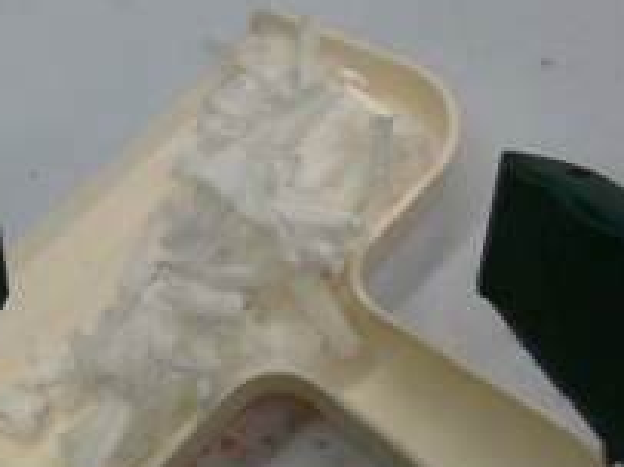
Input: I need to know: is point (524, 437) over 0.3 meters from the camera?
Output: no
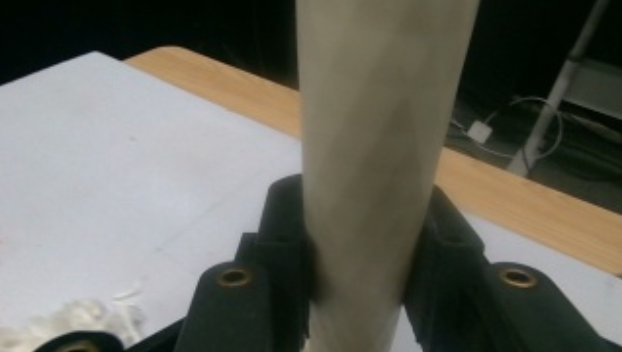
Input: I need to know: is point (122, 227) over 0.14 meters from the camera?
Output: yes
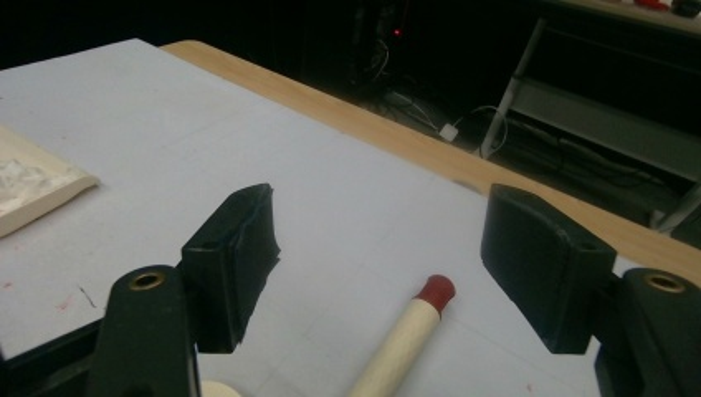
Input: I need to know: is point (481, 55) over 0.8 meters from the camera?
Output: yes
